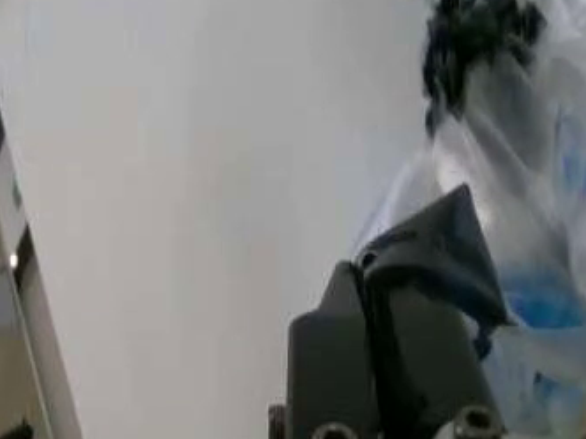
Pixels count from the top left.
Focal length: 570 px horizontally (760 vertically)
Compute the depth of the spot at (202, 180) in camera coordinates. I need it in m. It's about 0.660 meters away.
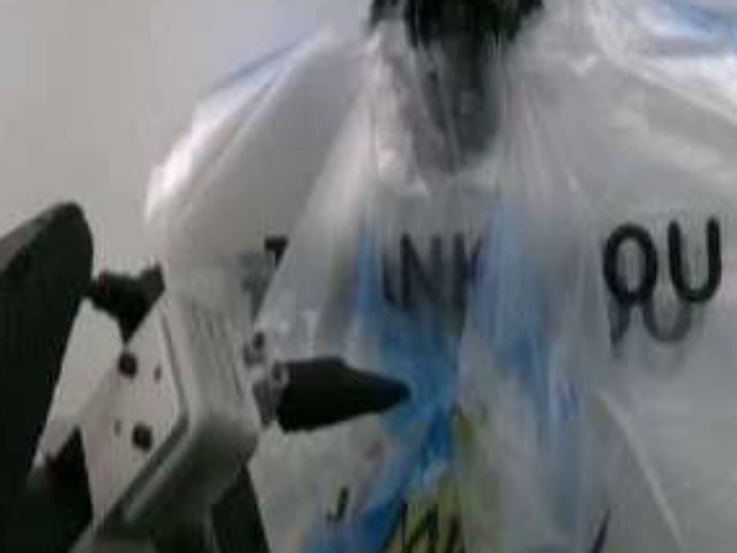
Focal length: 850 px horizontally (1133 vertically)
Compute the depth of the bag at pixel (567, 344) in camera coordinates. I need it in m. It's about 0.419 meters away.
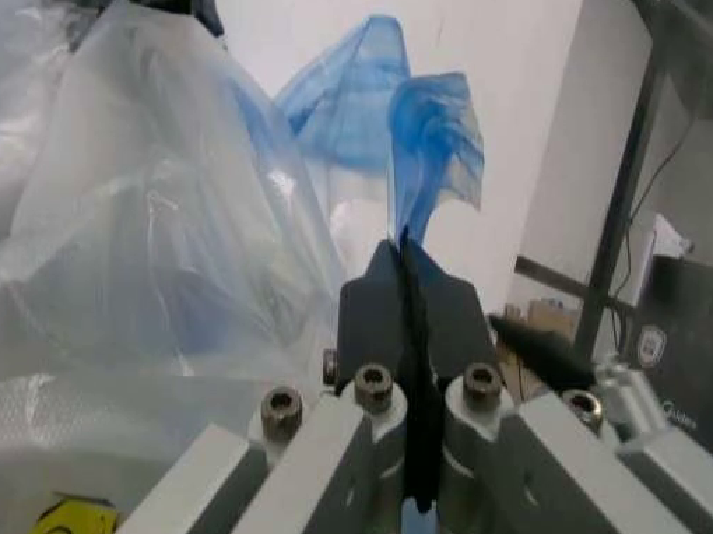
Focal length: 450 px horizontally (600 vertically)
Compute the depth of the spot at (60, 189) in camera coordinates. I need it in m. It's about 0.225 meters away.
